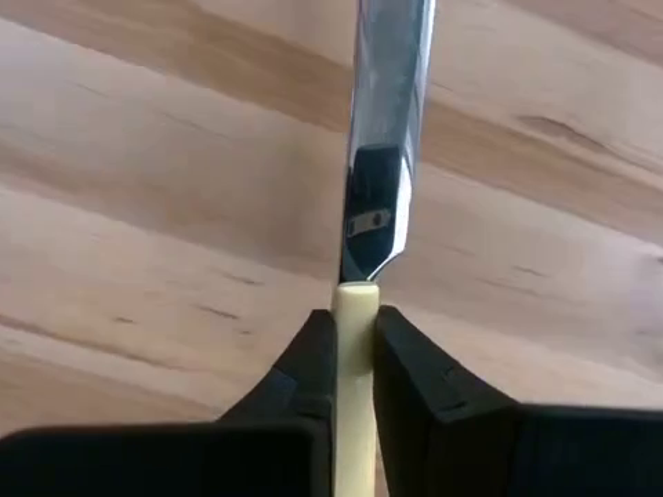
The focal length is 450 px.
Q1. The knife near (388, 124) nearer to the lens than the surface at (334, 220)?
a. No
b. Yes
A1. b

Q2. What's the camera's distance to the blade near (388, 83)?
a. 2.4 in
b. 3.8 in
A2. b

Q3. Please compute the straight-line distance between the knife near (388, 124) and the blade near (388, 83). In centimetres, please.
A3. 0.9 cm

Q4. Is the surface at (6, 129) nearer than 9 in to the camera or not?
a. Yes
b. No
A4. a

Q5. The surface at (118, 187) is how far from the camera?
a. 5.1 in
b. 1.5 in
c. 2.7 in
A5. a

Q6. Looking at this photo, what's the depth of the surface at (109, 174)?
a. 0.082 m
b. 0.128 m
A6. b

